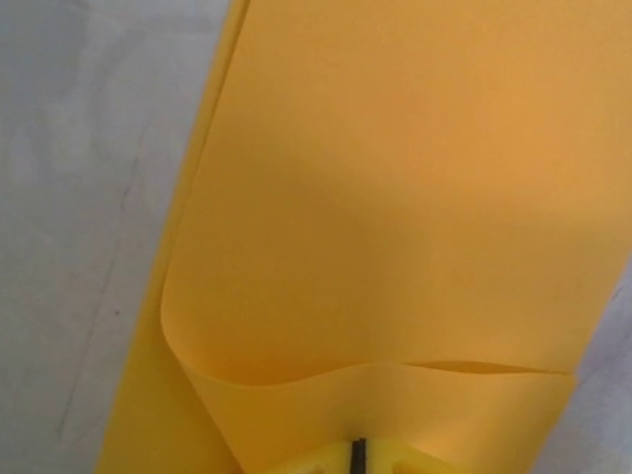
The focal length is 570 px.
If I'm looking through this camera, how far away is the paper near 476,152? (in inches) Answer: Approximately 3.3 in.
How far away does point 237,416 sit from the point where this was shot? (in inches) Answer: Close to 3.0 in.
How far from the camera would you say point 103,354 is? (in inches) Answer: Estimated at 2.5 in.
Point 126,431 and the paper near 476,152: distance? (in inches) Answer: Roughly 2.4 in in a straight line.
Can you tell how far point 545,12 is from the camera? (in inches) Answer: Its depth is about 3.2 in.
please estimate depth for point 126,431
(in inches) Answer: It's 2.7 in away.
Guess how far point 173,447 is from the lens. (in inches) Answer: It's 2.9 in away.
